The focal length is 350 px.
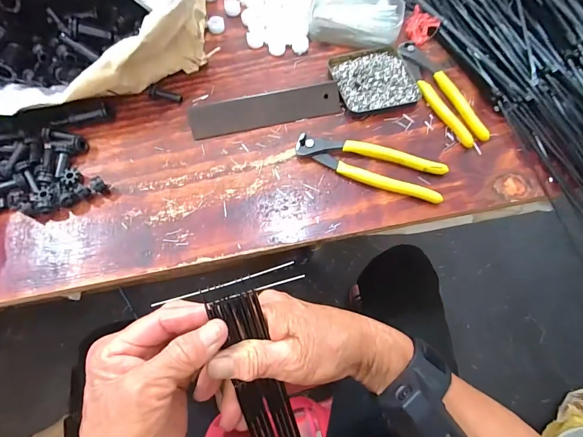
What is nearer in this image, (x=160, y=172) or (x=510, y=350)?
(x=160, y=172)

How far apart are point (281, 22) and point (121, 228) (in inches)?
13.08

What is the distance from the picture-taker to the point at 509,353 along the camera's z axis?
924 mm

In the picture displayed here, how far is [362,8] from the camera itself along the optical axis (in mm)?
470

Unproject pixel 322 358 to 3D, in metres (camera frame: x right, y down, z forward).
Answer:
(0.022, 0.096, 0.233)

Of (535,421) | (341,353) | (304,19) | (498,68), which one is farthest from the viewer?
(535,421)

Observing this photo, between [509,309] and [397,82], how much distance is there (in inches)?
32.71

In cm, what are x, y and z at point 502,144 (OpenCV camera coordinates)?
(24.8, -8.6, 39.7)

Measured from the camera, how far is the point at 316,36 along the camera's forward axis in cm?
46.3

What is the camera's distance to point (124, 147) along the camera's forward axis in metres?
0.409

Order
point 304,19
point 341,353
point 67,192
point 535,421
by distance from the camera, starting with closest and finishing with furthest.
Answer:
point 341,353
point 67,192
point 304,19
point 535,421

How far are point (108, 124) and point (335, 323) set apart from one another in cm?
35.5

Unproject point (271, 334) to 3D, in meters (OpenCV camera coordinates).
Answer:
(-0.013, 0.082, 0.243)

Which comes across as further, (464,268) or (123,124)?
(464,268)

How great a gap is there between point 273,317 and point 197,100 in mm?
304

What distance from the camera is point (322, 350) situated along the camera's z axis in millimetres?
234

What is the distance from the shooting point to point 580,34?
1.257 feet

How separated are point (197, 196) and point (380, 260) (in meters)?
0.344

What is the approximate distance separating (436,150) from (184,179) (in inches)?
11.39

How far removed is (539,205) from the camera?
0.392 m

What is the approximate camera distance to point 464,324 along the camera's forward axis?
3.169ft

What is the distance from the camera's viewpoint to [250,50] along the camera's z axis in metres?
0.467

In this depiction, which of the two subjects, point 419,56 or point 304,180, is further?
point 419,56
